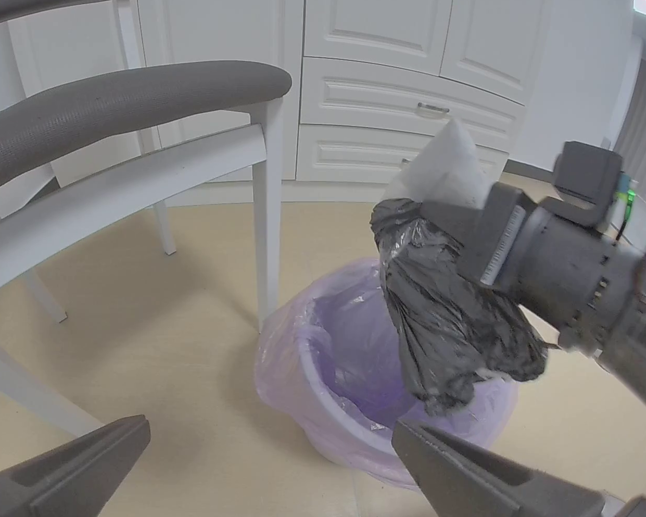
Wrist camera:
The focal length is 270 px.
Q1. quick check: point (193, 400) or point (22, 292) closer to cam?
A. point (193, 400) B. point (22, 292)
A1. A

Q2. Which sits in front relative to the camera, point (470, 112) or point (325, 479)?
A. point (325, 479) B. point (470, 112)
A2. A

Q3. Which is farther out, point (257, 100) or point (392, 102)?
A. point (392, 102) B. point (257, 100)
A3. A

Q4. distance from camera to point (356, 76)?
A. 672 millimeters B. 233 millimeters C. 395 millimeters
A4. A

